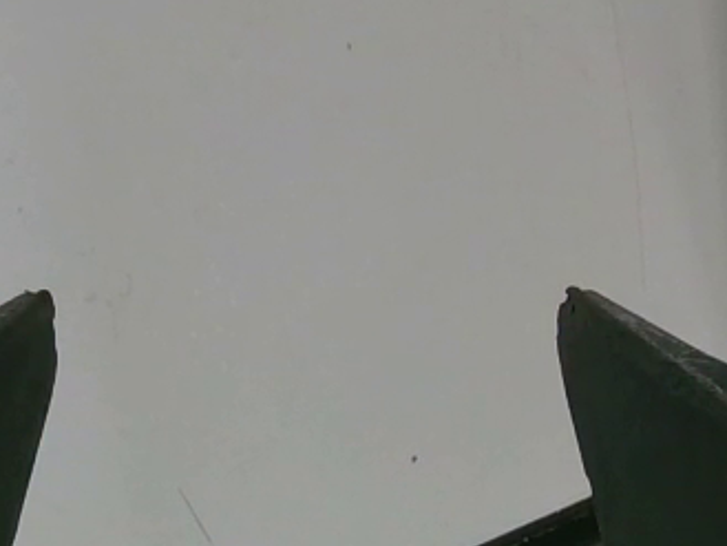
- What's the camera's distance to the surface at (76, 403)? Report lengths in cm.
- 31.5cm
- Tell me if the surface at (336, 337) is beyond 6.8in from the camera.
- yes
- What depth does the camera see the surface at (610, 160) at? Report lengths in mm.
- 436mm
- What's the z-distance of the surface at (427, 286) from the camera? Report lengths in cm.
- 38.8cm
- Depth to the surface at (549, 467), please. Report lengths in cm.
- 43.5cm
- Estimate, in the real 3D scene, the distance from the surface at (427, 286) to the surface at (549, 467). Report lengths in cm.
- 11.7cm
